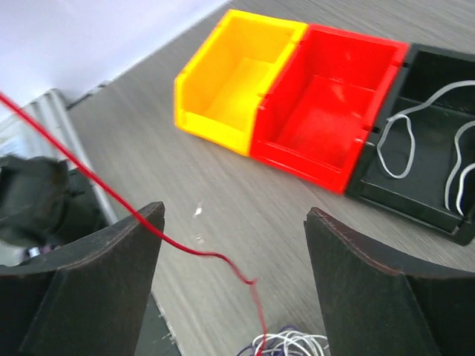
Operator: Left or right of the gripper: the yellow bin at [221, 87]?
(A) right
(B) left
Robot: B
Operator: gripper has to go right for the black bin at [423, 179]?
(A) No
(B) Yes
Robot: B
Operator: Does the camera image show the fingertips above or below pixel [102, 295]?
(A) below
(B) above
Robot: B
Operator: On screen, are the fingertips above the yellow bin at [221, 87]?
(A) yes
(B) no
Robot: B
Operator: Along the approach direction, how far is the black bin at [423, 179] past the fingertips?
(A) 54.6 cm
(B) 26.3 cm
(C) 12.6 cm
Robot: C
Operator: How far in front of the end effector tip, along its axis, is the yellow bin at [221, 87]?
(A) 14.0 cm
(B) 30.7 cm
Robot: B
